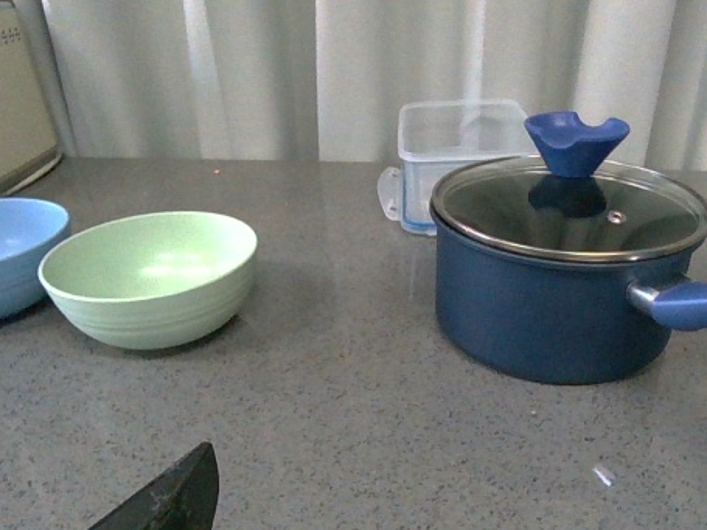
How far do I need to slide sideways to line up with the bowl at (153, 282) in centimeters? 20.4 centimetres to the left or so.
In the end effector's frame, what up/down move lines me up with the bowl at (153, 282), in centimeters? You'd move 13.8 centimetres down.
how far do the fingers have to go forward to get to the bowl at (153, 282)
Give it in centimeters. Estimated 34.1 centimetres.
